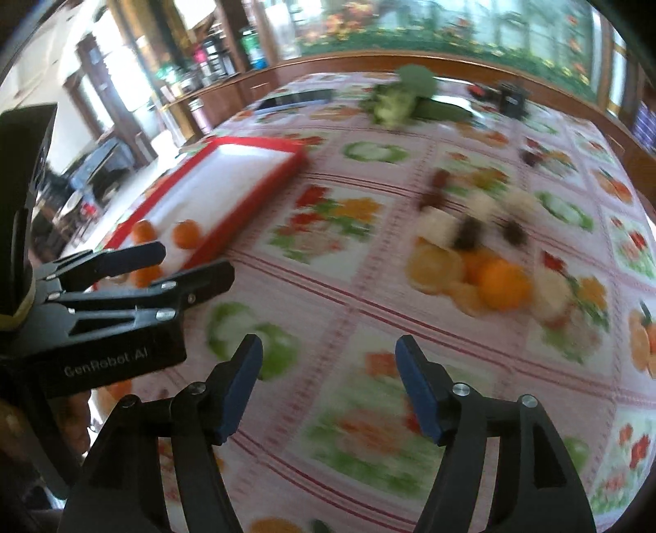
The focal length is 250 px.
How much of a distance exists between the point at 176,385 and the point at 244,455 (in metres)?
0.082

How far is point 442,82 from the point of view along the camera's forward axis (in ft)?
1.291

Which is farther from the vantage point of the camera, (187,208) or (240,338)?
(187,208)

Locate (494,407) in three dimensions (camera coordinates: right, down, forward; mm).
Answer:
(58, 46, 63)

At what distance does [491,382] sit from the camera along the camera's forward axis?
0.124 metres

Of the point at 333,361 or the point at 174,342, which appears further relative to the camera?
the point at 333,361

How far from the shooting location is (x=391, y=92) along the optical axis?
0.294 metres

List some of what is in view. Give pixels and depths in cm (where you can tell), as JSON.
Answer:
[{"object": "orange", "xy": [503, 285], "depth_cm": 13.1}, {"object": "tray", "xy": [254, 181]}]

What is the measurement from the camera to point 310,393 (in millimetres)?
147

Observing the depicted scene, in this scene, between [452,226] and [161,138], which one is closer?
[452,226]

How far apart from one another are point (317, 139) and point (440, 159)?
0.171 m

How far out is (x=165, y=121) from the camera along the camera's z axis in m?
1.532

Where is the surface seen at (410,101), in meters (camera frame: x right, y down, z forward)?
(0.119, -0.242, 0.281)

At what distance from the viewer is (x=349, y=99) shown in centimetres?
39.4

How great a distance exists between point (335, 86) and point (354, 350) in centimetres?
55.3

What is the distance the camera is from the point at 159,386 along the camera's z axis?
0.164 m

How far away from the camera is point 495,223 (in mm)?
185
